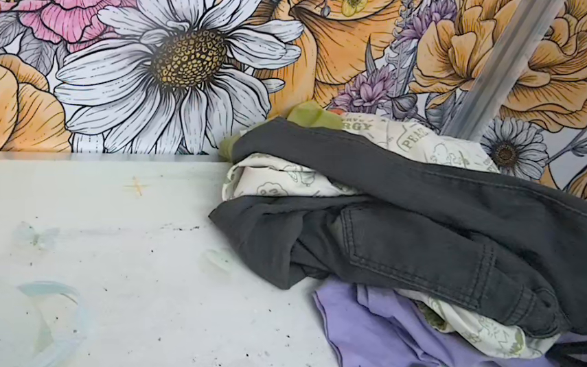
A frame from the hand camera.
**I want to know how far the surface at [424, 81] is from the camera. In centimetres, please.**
85.4 centimetres

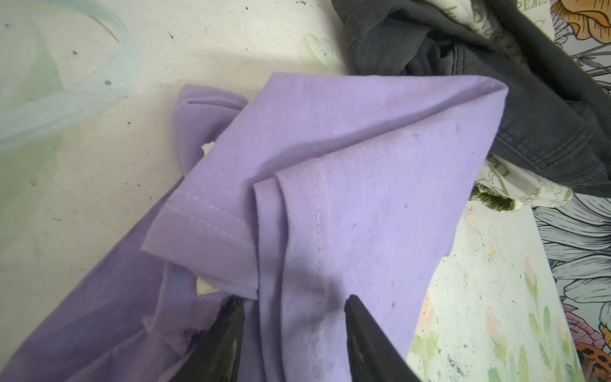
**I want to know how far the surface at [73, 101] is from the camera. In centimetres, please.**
10.7 centimetres

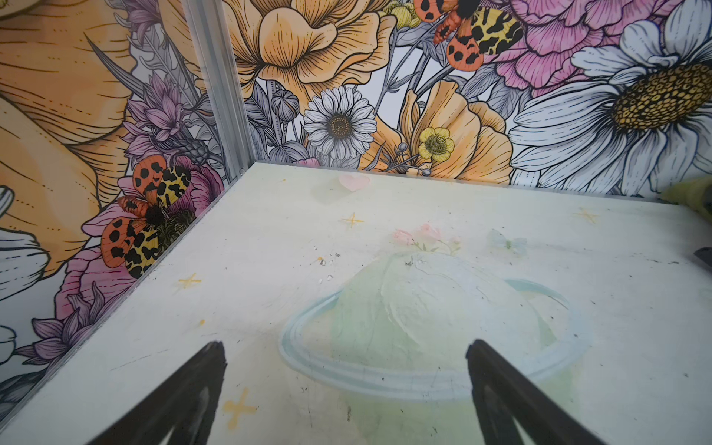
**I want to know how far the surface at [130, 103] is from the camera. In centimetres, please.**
28.7 centimetres

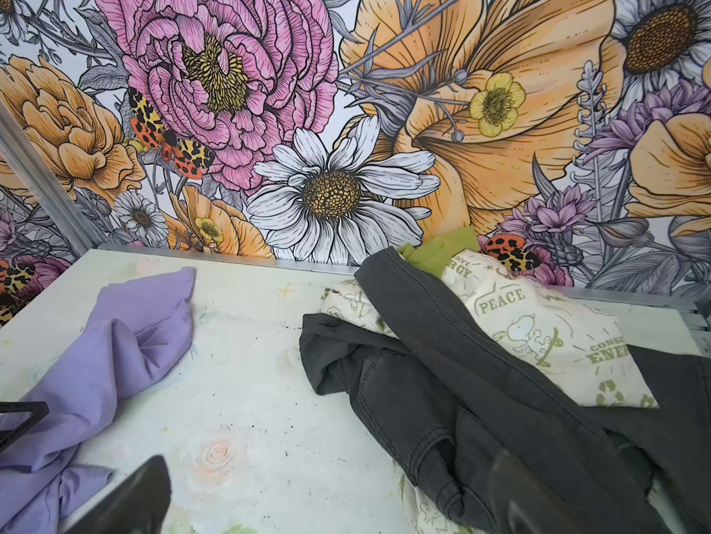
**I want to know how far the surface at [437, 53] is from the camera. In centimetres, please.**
39.9 centimetres

